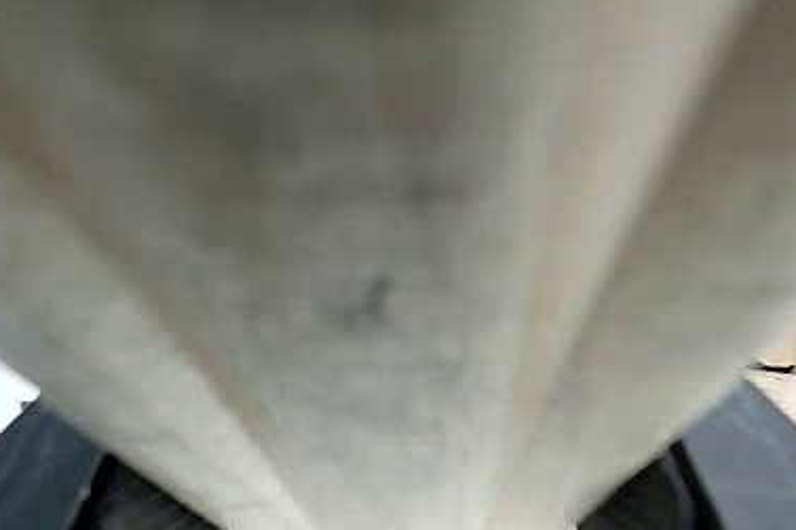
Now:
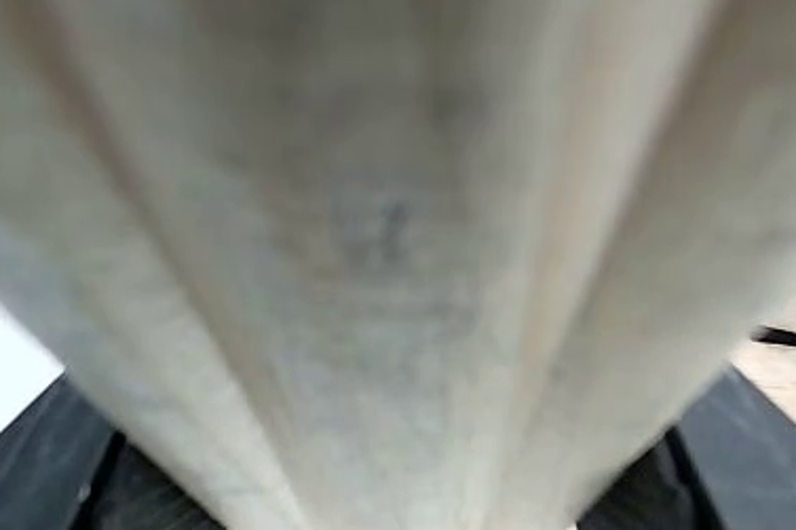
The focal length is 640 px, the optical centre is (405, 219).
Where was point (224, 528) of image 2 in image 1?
on the gripper
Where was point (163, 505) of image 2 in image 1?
on the gripper
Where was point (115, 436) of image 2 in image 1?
on the gripper
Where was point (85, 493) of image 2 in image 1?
on the gripper
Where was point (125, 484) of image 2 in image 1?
on the gripper
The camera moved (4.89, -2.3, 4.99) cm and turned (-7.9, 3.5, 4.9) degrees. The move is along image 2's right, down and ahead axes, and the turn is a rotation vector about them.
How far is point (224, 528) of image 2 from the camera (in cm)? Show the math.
Same point in image 1: it moves with the camera, so can't triangulate
Depth by eye ≈ 7.6 cm
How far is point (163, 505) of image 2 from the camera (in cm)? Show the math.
Same point in image 1: it moves with the camera, so can't triangulate
Depth by eye ≈ 6.5 cm
